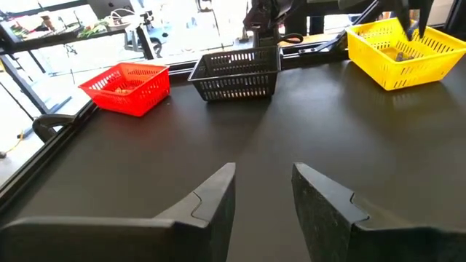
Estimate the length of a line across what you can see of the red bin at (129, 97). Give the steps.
Physical span: about 17.3 cm
Edge pixels: (80, 85), (169, 92)
Span in the image = sqrt((169 - 80)^2 + (92 - 85)^2) = 89 px
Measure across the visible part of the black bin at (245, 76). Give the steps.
Physical span: about 15.2 cm
Edge pixels: (189, 77), (279, 71)
Span in the image = sqrt((279 - 189)^2 + (77 - 71)^2) = 90 px
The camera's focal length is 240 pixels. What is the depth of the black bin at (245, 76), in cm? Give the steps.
Distance from the camera = focal length * physical span / span in the image = 240 * 15.2 / 90 = 40.5 cm
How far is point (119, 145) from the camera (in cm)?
37.4
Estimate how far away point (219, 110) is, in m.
0.407
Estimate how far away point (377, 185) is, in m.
0.243
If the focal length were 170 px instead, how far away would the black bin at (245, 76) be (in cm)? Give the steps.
Distance from the camera = focal length * physical span / span in the image = 170 * 15.2 / 90 = 28.7 cm
